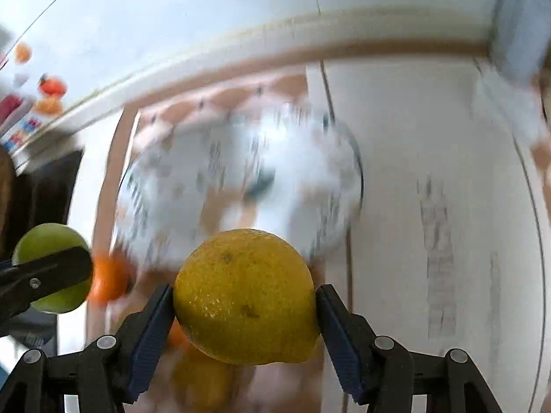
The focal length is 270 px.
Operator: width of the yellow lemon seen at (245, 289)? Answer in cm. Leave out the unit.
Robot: 5.6
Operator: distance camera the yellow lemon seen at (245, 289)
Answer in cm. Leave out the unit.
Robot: 9.5
